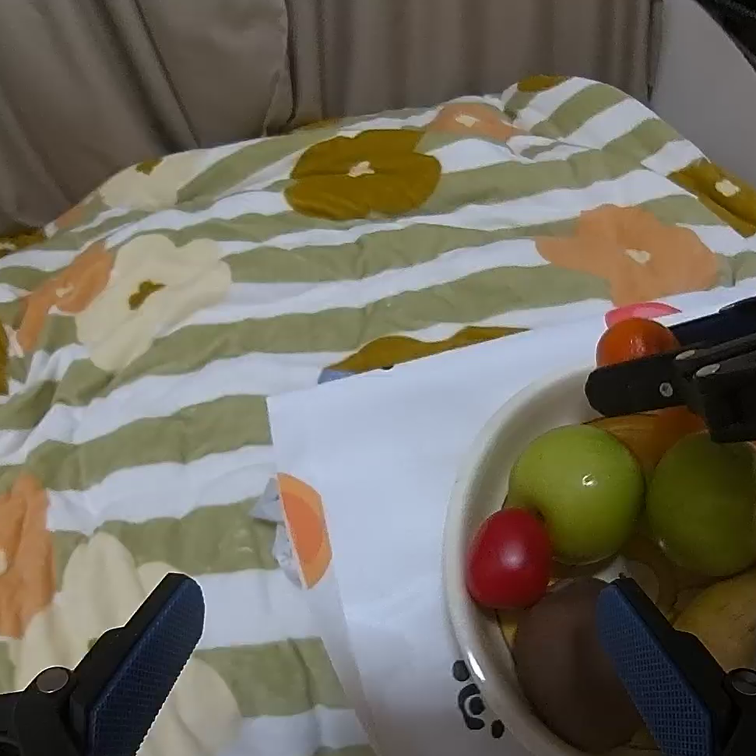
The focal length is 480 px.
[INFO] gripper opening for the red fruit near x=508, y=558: 3cm
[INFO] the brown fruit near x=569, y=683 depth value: 14cm
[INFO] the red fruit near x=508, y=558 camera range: 15cm
